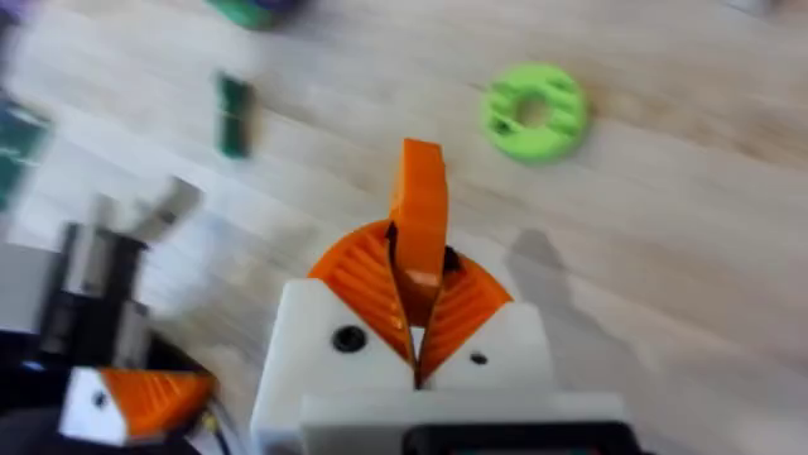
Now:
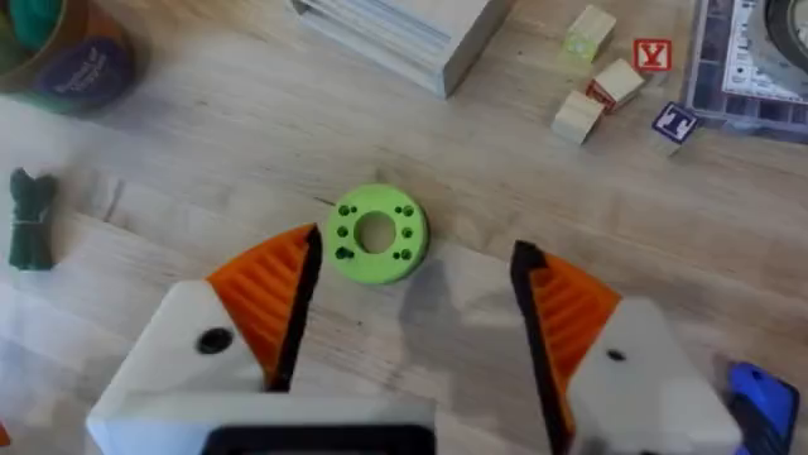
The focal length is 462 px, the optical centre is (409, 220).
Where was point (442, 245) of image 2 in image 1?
[604, 123]
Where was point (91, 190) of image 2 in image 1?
[277, 92]
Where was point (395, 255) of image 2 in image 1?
[553, 130]
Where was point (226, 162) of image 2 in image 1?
[391, 60]
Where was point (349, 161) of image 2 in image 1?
[506, 50]
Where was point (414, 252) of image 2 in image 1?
[574, 128]
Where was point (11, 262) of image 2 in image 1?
[219, 147]
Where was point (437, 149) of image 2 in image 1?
[597, 32]
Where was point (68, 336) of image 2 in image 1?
[258, 211]
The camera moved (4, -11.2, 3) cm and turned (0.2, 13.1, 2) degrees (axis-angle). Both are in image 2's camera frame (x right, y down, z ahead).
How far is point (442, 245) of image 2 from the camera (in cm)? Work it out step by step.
In image 1: (604, 123)
Lens distortion: small
Corrected for the turn = (604, 123) rotated by (-0.2, -13.1, -2) degrees = (485, 126)
Shift in y = 126 - 245 = -119 px
Pixels from centre = 126 - 220 = -94 px
Depth = (focal length * move down - pixels from centre * move ahead) / shift = (462 * (-11.2) - (-94) * 3) / (-119) = (-5174.4 - (-282)) / (-119) = -4892.4 / (-119) = 41.1 cm
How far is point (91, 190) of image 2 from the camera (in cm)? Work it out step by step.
In image 1: (277, 92)
Lens distortion: small
Corrected for the turn = (277, 92) rotated by (-0.2, -13.1, -2) degrees = (148, 88)
Shift in y = 88 - 190 = -102 px
Pixels from centre = 88 - 220 = -132 px
Depth = (focal length * move down - pixels from centre * move ahead) / shift = (462 * (-11.2) - (-132) * 3) / (-102) = (-5174.4 - (-396)) / (-102) = -4778.4 / (-102) = 46.8 cm
